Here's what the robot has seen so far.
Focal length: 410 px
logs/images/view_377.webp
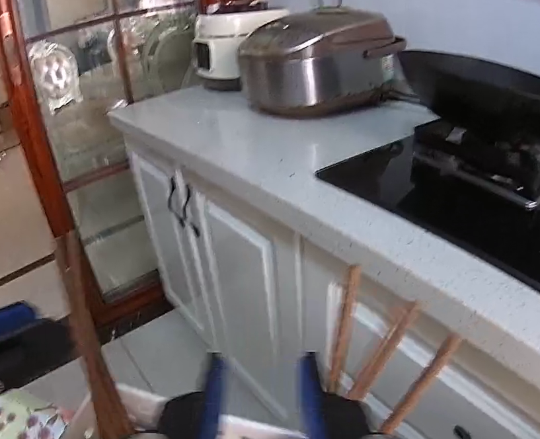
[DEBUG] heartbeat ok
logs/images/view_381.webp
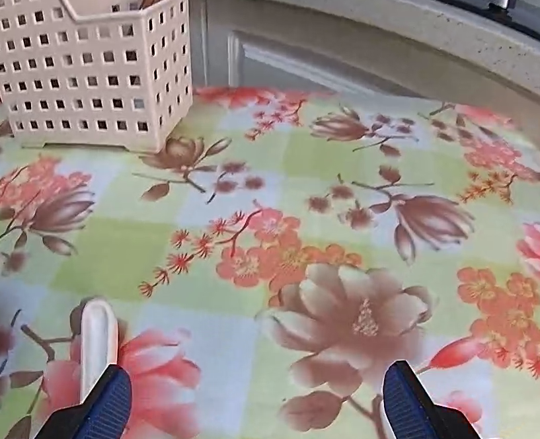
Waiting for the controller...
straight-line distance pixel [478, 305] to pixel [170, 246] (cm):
17
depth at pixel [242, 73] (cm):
62
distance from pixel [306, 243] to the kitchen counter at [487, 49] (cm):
27
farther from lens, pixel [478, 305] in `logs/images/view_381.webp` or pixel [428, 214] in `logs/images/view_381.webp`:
pixel [428, 214] in `logs/images/view_381.webp`
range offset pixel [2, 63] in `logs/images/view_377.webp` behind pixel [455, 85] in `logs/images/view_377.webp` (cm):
46
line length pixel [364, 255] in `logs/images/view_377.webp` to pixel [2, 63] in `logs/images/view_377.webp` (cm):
110
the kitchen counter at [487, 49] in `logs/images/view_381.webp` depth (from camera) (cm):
31
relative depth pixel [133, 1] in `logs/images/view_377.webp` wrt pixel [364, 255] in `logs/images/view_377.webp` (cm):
70
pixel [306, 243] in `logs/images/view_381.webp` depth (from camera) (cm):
22
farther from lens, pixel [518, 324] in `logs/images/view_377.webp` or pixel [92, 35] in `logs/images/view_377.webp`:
pixel [92, 35] in `logs/images/view_377.webp`
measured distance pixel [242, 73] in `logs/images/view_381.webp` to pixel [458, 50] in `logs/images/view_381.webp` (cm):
37
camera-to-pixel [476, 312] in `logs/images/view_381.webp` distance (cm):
19
